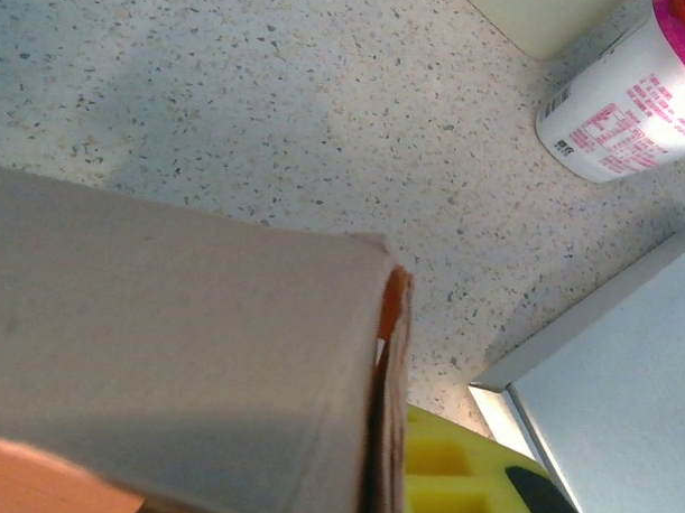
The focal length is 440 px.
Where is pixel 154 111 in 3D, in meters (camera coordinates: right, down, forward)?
(-0.084, -0.065, 0.196)

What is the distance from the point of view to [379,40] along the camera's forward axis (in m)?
0.246

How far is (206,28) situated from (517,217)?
7.53 inches

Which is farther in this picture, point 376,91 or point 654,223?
point 654,223

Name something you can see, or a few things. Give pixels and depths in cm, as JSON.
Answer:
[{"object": "pink-lidded cup", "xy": [620, 98], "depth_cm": 21.1}]

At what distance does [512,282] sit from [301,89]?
0.151 metres

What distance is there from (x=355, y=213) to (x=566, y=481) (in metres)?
0.150

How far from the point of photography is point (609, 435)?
19.4 cm

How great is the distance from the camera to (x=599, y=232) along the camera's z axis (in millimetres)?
266

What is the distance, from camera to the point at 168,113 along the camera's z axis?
7.80 inches

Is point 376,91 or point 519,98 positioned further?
point 519,98

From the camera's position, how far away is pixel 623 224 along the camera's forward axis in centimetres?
27.4

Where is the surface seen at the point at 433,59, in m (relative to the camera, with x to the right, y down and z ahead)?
(0.053, -0.115, 0.255)

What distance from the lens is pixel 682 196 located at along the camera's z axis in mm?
299

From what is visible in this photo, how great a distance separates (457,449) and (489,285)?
0.571 feet

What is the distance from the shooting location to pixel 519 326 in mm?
231

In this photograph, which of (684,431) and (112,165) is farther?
(684,431)

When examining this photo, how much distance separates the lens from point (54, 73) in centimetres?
18.7
